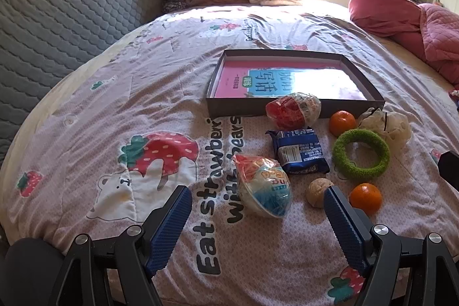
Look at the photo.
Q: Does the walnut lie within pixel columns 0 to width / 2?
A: no
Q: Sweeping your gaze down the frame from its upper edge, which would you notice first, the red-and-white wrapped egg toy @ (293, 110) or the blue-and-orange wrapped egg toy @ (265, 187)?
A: the red-and-white wrapped egg toy
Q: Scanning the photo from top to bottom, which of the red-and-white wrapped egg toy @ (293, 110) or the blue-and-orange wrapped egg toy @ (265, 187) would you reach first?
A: the red-and-white wrapped egg toy
